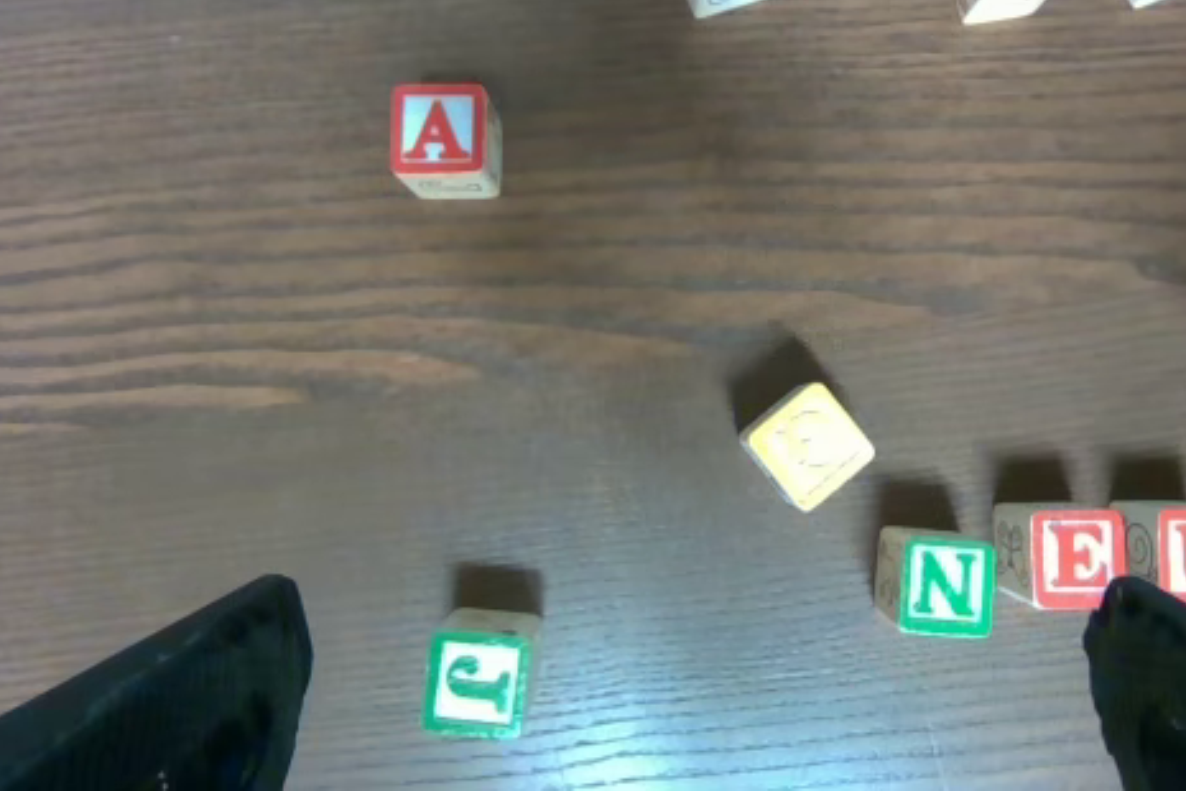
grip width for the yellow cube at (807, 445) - 3.1 centimeters.
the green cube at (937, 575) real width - 3.7 centimeters.
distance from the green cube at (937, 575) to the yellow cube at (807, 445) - 5.7 centimeters.
